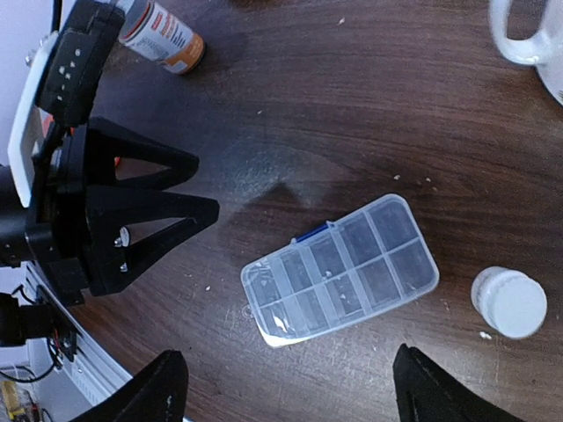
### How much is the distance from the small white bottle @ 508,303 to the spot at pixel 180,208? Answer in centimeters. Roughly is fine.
17

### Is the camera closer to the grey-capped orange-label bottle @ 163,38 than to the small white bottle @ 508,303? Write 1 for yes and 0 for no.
0

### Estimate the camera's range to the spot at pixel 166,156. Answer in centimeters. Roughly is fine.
18

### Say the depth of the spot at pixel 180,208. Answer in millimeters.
153

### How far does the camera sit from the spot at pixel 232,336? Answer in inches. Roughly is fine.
9

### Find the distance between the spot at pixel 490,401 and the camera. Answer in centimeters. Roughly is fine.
14

